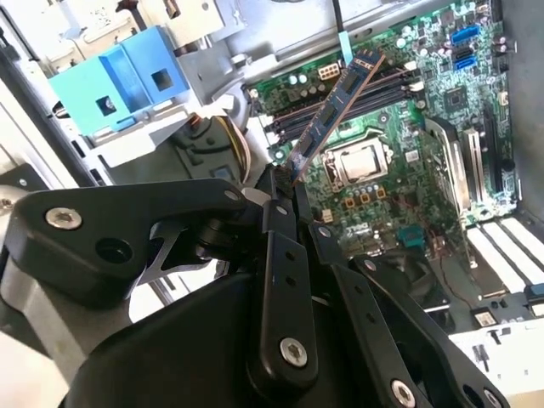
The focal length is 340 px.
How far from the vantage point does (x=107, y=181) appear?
0.24 meters

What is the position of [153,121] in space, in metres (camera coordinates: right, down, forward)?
(-0.078, -0.054, 0.221)

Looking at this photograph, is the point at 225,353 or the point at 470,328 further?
the point at 470,328

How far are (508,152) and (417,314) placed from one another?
0.35 m

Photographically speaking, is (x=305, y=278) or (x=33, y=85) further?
(x=33, y=85)

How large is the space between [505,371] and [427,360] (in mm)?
594

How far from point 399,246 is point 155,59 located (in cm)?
33.3

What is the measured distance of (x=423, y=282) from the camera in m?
0.32

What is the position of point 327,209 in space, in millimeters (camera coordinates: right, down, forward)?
(69, 7, 409)

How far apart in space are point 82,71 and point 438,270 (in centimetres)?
36.6

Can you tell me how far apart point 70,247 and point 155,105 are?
17.4 cm

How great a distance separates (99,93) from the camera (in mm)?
210

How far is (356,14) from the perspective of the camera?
32.5cm

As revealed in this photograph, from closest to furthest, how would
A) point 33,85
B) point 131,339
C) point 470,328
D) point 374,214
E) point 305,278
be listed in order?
point 131,339
point 305,278
point 33,85
point 470,328
point 374,214

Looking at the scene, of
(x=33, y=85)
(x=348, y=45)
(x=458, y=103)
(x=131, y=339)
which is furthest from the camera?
(x=458, y=103)

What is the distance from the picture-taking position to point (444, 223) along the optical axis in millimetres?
391

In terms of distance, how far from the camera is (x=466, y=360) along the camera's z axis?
86mm

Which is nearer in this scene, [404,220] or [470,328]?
[470,328]

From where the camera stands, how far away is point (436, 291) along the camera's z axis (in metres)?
0.30

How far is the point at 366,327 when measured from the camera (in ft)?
0.25

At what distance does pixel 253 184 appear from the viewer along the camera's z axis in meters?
0.38

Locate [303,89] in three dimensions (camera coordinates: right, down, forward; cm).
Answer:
(3.3, -11.6, 34.1)

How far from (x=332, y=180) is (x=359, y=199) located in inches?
1.63
